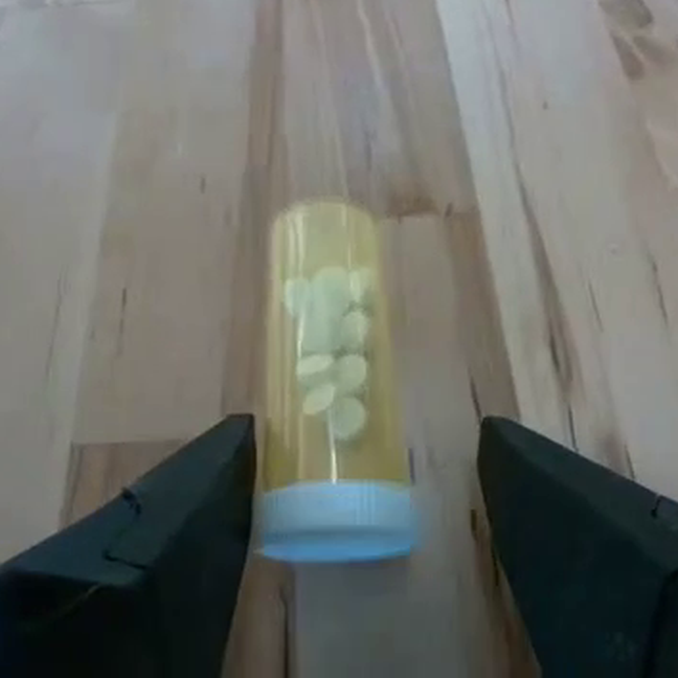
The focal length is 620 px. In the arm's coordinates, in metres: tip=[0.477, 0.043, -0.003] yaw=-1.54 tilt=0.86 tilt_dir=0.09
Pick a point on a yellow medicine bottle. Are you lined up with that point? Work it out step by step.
Yellow medicine bottle: pixel (332, 403)
Spot straight below the gripper: (379, 446)
Offset right in the image: about -0.008 m
Offset up in the image: about 0.003 m
Image right, in the arm's axes = (cos(yaw), sin(yaw)) = (cos(-1.54), sin(-1.54)) = (0.031, -1.000)
Image up, in the arm's axes = (-sin(yaw), cos(yaw)) = (1.000, 0.031)
Move = offset right * image right + offset up * image up = -0.008 * (0.031, -1.000) + 0.003 * (1.000, 0.031) = (0.003, 0.008) m
Target = tip + move = (0.477, 0.043) + (0.003, 0.008) = (0.480, 0.051) m
Distance to move = sqrt(0.003^2 + 0.008^2) = 0.009 m
Lined up (within 0.02 m)? 0.009 < 0.02, so yes
